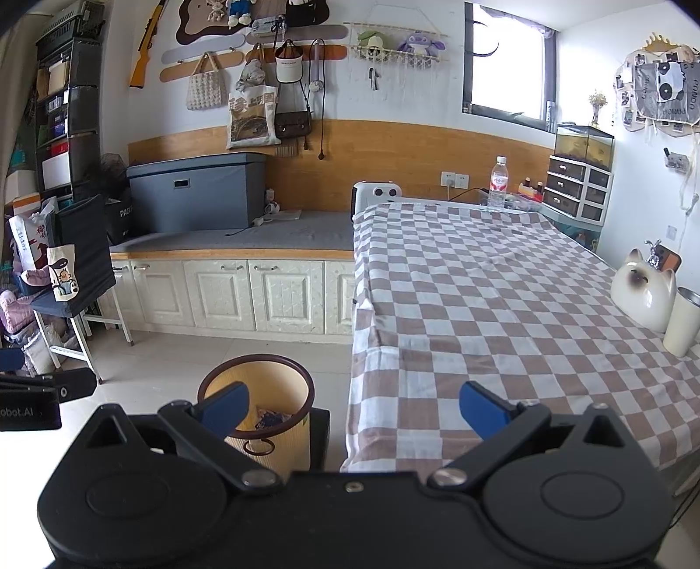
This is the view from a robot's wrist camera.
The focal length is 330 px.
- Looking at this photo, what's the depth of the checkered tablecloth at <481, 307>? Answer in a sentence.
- The distance from the camera to the checkered tablecloth at <481, 307> is 0.47 m.
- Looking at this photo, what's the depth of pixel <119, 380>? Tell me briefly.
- The distance from the camera to pixel <119, 380> is 1.25 m.
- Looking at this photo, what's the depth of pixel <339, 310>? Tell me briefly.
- The distance from the camera to pixel <339, 310> is 1.52 m.
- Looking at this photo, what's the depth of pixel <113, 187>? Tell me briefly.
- The distance from the camera to pixel <113, 187> is 1.31 m.
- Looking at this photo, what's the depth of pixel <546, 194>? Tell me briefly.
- The distance from the camera to pixel <546, 194> is 1.49 m.
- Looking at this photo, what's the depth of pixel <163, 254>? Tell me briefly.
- The distance from the camera to pixel <163, 254> is 1.36 m.
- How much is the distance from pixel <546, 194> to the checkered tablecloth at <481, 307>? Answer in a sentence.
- From pixel <546, 194> to the checkered tablecloth at <481, 307> it is 1.45 m.
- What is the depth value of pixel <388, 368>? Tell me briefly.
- The camera's distance to pixel <388, 368> comes out to 0.34 m.
